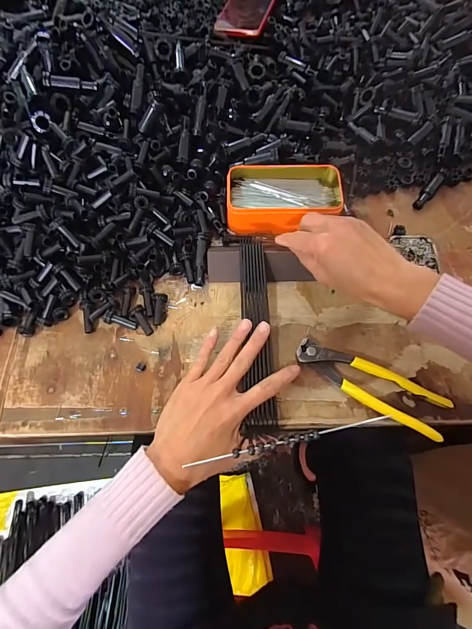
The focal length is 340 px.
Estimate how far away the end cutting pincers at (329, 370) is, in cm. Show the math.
Edge pixels: (297, 360), (440, 434)
Physical size: about 17.5 cm
Size in the image = sqrt((440 - 297)^2 + (434 - 360)^2) = 161 px
Distance = focal length * physical size / size in the image = 340 * 17.5 / 161 = 37.0 cm
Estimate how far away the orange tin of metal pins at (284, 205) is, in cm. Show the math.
Edge pixels: (226, 202), (344, 200)
Physical size: about 15.7 cm
Size in the image = sqrt((344 - 226)^2 + (202 - 200)^2) = 118 px
Distance = focal length * physical size / size in the image = 340 * 15.7 / 118 = 45.2 cm
